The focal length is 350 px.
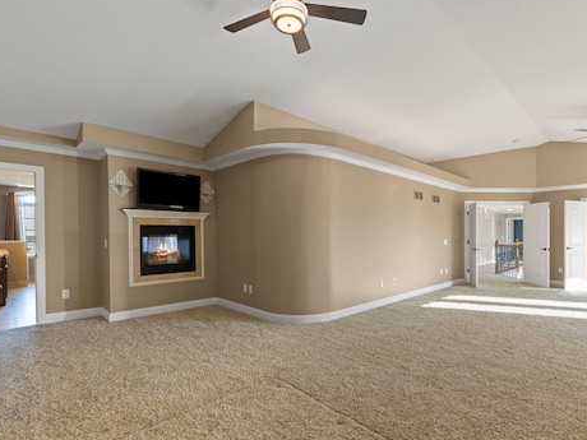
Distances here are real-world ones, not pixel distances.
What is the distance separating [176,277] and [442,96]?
5245 millimetres

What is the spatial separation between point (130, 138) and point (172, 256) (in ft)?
6.40

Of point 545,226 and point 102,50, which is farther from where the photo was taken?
point 545,226

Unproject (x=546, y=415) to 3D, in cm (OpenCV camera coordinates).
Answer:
(179, 138, 220)

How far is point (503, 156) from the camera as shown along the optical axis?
8.15m

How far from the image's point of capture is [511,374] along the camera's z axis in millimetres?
2895

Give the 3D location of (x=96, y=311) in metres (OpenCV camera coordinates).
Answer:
(-3.01, 1.44, 5.70)

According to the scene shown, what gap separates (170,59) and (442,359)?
4.40 meters

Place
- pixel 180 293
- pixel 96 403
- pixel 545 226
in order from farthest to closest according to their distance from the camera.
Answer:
pixel 545 226 → pixel 180 293 → pixel 96 403

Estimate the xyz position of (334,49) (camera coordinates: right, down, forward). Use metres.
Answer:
(0.52, -2.04, 4.18)

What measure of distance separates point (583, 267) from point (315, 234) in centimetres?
684

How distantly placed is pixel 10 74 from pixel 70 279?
2868 millimetres

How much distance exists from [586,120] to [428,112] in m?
2.84

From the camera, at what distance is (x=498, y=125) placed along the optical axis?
6.50 meters

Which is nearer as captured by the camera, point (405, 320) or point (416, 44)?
point (416, 44)

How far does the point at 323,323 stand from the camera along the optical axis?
15.8ft

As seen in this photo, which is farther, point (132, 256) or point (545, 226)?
point (545, 226)

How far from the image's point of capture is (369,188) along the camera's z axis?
5689 millimetres

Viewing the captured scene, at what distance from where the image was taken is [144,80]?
175 inches

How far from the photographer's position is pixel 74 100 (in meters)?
4.66

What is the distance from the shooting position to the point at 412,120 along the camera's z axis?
615 cm

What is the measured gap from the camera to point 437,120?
6217 millimetres

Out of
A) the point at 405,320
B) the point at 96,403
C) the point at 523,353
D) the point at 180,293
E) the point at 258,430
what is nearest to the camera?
the point at 258,430
